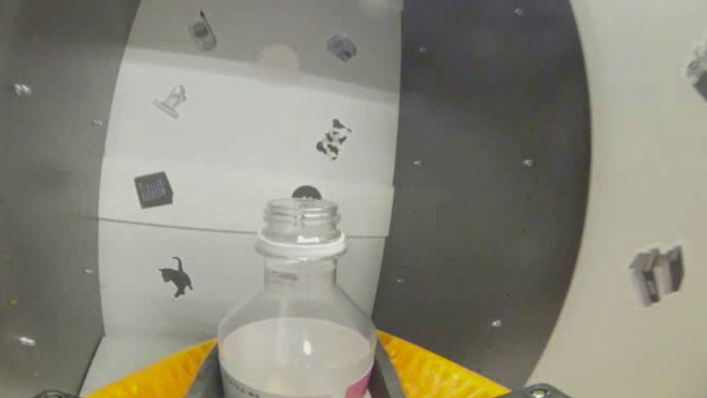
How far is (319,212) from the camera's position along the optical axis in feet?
0.37

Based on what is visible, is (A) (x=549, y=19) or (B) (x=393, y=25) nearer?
(A) (x=549, y=19)

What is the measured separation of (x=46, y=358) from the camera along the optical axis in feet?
0.46

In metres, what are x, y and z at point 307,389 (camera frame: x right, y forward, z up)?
(-0.012, 0.096, -0.071)

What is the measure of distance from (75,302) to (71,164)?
0.14m

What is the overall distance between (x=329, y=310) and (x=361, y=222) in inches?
13.36

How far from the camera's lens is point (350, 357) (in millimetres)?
106

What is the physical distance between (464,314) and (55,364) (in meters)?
0.37

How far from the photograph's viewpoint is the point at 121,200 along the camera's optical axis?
1.034 ft

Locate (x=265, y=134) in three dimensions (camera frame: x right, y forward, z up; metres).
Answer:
(-0.103, 0.386, 0.085)

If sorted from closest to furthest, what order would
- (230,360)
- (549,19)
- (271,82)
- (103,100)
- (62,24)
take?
(230,360) < (62,24) < (549,19) < (103,100) < (271,82)

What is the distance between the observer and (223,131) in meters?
0.36

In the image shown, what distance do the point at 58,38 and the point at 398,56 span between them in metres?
0.44

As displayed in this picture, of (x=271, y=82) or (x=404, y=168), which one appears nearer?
(x=271, y=82)

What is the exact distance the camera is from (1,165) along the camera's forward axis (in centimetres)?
9.9

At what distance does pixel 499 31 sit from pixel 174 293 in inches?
19.19

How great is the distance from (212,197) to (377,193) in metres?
0.21

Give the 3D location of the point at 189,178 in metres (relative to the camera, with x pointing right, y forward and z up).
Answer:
(-0.181, 0.350, 0.024)

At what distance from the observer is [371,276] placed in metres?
0.47

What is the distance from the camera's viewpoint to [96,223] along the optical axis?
295mm

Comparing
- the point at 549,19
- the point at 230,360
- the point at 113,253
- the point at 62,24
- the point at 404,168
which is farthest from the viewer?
the point at 404,168

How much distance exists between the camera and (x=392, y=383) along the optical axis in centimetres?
10.2

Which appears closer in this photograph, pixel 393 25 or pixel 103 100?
pixel 103 100
